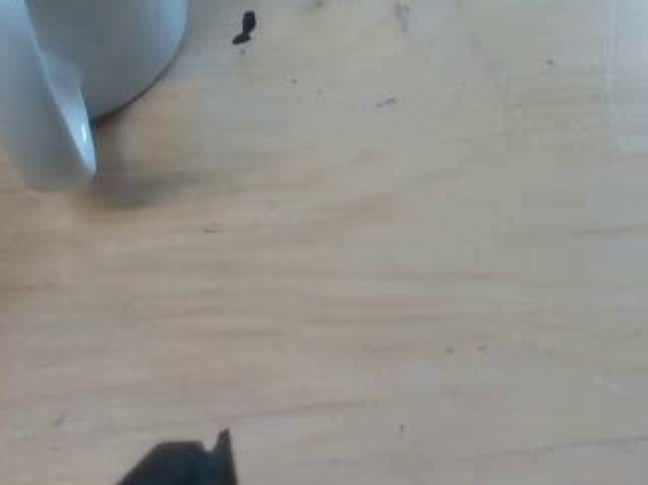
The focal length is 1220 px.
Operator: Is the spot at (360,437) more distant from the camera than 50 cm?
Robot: No
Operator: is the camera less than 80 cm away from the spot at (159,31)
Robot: Yes
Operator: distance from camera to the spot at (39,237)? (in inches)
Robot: It's 13.5 in away.
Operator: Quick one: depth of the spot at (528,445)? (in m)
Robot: I'd estimate 0.291 m.
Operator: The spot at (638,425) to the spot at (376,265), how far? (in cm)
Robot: approx 8.1 cm
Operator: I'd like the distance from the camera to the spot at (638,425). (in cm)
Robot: Approximately 29.0 cm.
